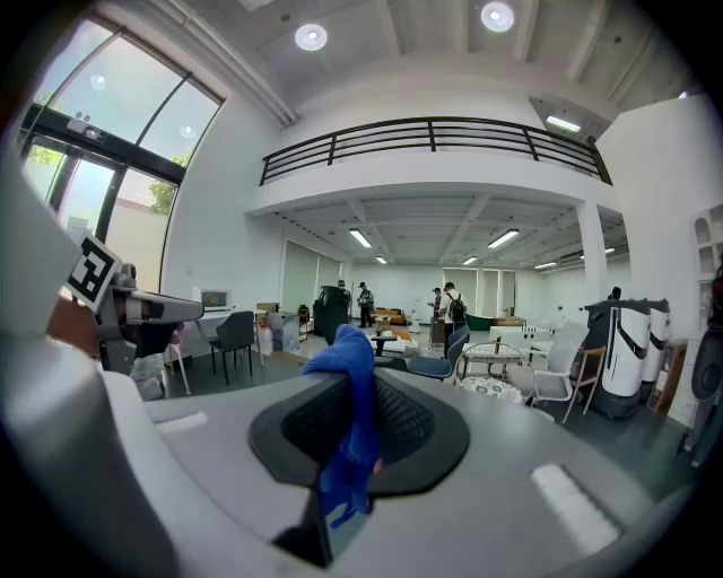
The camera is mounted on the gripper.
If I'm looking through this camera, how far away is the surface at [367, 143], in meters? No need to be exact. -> The scene depth at the surface at [367, 143] is 2.1 m.
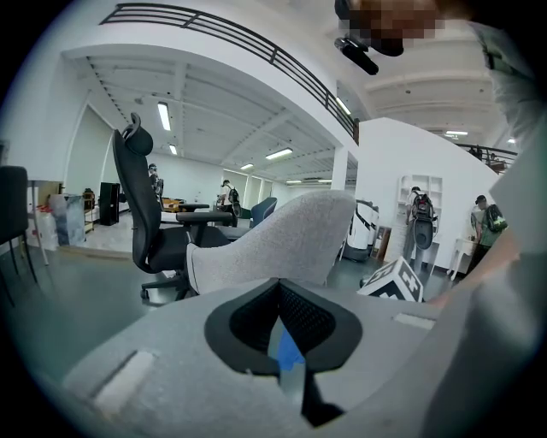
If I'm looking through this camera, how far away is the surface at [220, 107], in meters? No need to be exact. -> The scene depth at the surface at [220, 107] is 2.1 m.
